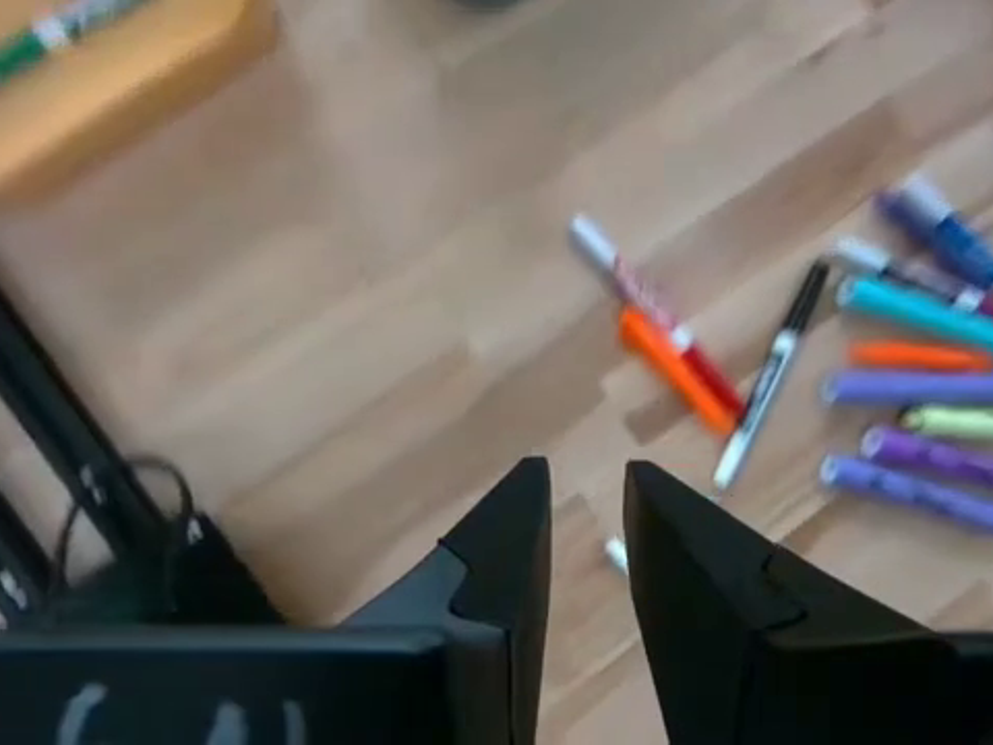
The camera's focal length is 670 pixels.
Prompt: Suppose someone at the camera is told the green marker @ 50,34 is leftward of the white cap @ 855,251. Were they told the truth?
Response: yes

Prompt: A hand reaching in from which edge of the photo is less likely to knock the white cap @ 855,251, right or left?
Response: left

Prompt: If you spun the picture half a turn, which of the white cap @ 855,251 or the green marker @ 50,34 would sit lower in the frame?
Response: the green marker

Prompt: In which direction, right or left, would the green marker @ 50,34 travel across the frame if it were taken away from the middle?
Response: left

